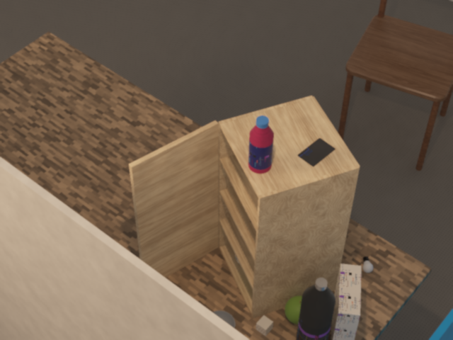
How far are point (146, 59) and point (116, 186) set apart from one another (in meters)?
1.645

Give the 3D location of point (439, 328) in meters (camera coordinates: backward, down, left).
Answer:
(-2.206, 0.410, -0.553)

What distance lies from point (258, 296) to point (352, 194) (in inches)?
16.55

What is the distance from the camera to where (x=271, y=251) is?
2230mm

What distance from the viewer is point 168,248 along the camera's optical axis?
2444mm

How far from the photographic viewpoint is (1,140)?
2.901 meters

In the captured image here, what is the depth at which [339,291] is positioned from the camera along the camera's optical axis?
2272mm

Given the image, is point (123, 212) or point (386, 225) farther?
point (386, 225)

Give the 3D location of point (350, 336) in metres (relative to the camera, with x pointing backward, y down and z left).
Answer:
(-2.313, 0.453, -0.336)

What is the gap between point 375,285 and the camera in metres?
2.533

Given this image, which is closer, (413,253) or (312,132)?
(312,132)

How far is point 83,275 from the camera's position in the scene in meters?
2.148

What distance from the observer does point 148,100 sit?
9.948ft

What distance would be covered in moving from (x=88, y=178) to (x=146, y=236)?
1.758ft

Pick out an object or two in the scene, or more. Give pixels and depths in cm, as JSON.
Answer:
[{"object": "card", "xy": [316, 152], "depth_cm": 213.4}]

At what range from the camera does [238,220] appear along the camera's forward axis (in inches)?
91.86

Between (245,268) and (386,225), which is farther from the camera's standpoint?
(386,225)

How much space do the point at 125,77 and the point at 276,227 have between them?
2233 millimetres
